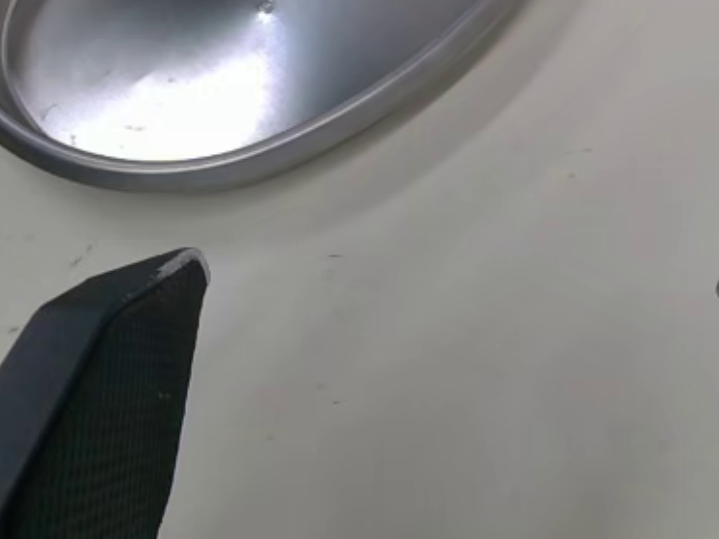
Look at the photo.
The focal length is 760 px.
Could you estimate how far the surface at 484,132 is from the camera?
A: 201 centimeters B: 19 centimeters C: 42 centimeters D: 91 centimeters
B
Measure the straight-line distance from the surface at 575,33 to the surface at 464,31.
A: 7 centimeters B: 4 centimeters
B
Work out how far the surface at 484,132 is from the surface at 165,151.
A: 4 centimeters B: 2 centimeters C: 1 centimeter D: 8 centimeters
D
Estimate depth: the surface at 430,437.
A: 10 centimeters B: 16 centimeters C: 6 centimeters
B
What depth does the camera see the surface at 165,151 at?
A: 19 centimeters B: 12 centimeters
A
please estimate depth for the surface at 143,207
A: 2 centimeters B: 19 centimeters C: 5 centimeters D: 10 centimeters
B
